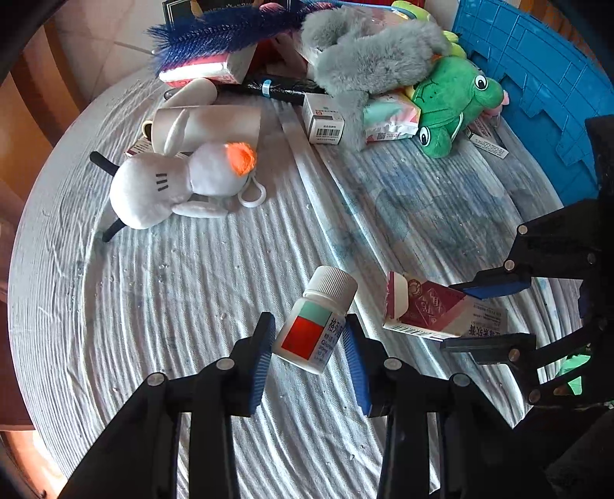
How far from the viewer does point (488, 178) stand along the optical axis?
21.4cm

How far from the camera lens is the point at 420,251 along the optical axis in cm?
17.1

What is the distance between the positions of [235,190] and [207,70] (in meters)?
0.177

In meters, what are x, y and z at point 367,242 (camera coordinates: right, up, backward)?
(0.045, 0.014, -0.172)

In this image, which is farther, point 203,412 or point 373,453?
point 373,453

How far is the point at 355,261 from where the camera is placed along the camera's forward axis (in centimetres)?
16.5

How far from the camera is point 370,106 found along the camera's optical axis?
180 millimetres

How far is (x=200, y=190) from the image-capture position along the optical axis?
151 mm

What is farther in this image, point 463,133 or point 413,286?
point 463,133

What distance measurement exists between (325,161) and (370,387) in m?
0.185

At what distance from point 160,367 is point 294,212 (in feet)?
0.498

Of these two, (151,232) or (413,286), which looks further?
(151,232)

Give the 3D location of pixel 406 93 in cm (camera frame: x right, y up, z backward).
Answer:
(11.1, 18.3, -19.5)

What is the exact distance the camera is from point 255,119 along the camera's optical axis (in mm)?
170

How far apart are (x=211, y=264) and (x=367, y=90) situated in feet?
0.661

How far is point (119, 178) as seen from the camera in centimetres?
12.5

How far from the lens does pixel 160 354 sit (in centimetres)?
13.2
